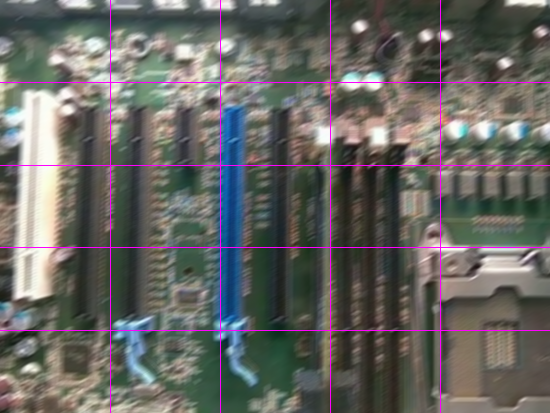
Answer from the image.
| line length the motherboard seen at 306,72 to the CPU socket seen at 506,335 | 145 millimetres |
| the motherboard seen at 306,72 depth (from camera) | 208 millimetres |
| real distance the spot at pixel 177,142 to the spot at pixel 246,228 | 47 millimetres |
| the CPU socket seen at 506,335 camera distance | 193 millimetres |
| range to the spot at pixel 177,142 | 202 millimetres |
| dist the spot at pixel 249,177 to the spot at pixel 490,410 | 143 millimetres |
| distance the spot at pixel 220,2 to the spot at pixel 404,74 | 86 millimetres |
